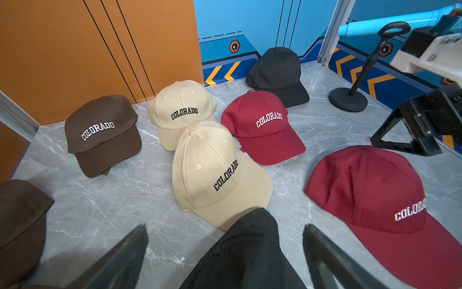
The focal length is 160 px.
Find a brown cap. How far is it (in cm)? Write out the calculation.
Pixel: (100, 128)
Endpoints: (86, 103), (118, 161)
Size in the image = √((118 - 86)² + (161 - 103)²) = 66 px
Physical size ≈ 17.3 cm
Depth = focal length × physical size / size in the image = 160 × 17.3 / 66 = 41.9 cm
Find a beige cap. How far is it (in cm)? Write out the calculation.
Pixel: (183, 103)
Endpoints: (157, 127), (207, 91)
Size in the image = √((207 - 157)² + (127 - 91)²) = 62 px
Physical size ≈ 18.6 cm
Depth = focal length × physical size / size in the image = 160 × 18.6 / 62 = 48.0 cm
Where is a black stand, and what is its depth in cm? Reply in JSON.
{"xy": [347, 99], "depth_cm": 54.2}
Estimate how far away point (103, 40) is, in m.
0.467
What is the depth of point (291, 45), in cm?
70.4
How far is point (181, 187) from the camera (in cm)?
32.7
